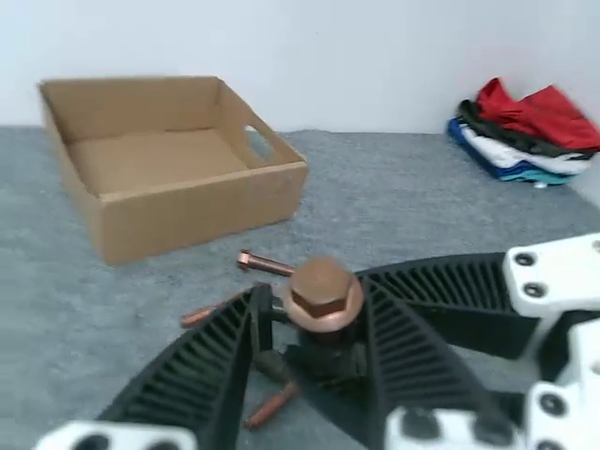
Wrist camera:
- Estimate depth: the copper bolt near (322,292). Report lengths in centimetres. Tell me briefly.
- Along the camera's viewing axis, the copper bolt near (322,292) is 11 centimetres out.
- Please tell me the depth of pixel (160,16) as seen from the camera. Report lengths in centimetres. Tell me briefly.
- Pixel (160,16) appears at a camera distance of 44 centimetres.
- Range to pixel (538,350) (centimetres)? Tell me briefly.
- Pixel (538,350) is at a depth of 13 centimetres.
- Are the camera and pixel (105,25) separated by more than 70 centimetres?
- no
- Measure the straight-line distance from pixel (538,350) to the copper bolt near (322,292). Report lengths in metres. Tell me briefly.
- distance from pixel (538,350) to the copper bolt near (322,292) is roughly 0.07 metres
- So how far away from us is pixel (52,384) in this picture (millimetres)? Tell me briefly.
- Pixel (52,384) is at a depth of 254 millimetres.
